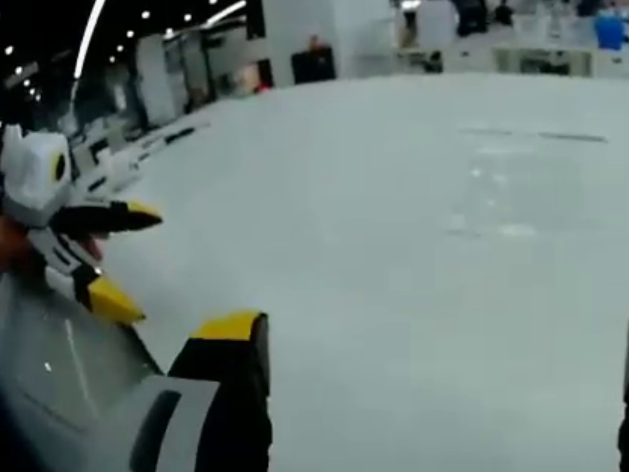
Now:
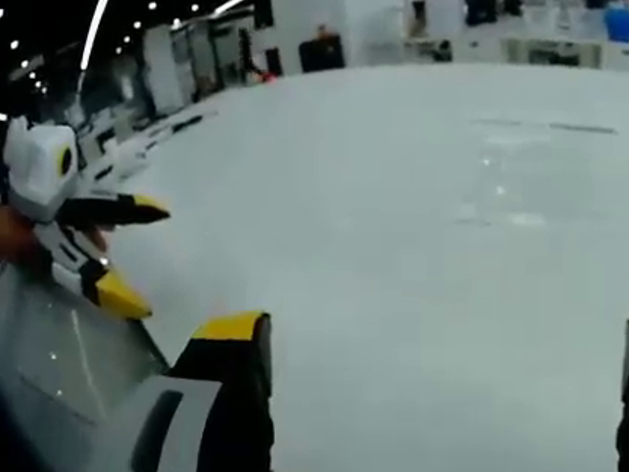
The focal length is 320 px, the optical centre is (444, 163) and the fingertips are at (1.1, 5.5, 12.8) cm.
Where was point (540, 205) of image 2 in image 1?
[531, 215]
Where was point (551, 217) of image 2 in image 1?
[541, 227]
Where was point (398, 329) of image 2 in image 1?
[391, 337]
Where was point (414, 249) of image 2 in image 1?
[405, 259]
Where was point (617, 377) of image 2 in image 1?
[618, 379]
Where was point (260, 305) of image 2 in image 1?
[256, 305]
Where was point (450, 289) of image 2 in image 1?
[441, 298]
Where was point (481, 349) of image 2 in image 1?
[473, 357]
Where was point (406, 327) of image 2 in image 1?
[398, 336]
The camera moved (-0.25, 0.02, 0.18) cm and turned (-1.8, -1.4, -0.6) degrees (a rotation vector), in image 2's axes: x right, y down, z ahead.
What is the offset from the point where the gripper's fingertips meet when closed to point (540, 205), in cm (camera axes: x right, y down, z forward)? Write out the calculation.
Match in image 1: (531, 215)
Lens distortion: small
Without the rotation = (531, 215) rotated by (1.8, 1.4, 0.6) degrees = (539, 206)
Disparity in x = 539 − 540 = -1 px, too small to triangulate
Estimated depth ≈ 34.1 cm
Right of the camera ≈ 10.6 cm
Down from the camera ≈ 4.7 cm
From the fingertips = (right, down, depth) − fingertips = (10.6, 4.7, 34.1) − (1.1, 5.5, 12.8) = (9.5, -0.8, 21.3) cm
Between the fingers? no
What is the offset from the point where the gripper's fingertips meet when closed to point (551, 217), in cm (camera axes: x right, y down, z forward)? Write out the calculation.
Match in image 1: (541, 227)
Lens distortion: small
Without the rotation = (541, 227) rotated by (1.8, 1.4, 0.6) degrees = (548, 218)
Disparity in x = 548 − 551 = -3 px, too small to triangulate
Estimated depth ≈ 31.9 cm
Right of the camera ≈ 11.2 cm
Down from the camera ≈ 5.7 cm
From the fingertips = (right, down, depth) − fingertips = (11.2, 5.7, 31.9) − (1.1, 5.5, 12.8) = (10.1, 0.2, 19.1) cm
Between the fingers? no
